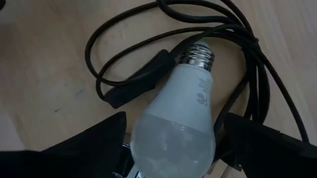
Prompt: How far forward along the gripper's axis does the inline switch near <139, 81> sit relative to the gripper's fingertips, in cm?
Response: Approximately 2.7cm.

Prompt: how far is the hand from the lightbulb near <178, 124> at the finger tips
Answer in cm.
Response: Approximately 1.9cm.

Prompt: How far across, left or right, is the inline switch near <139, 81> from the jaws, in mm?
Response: 26mm left.

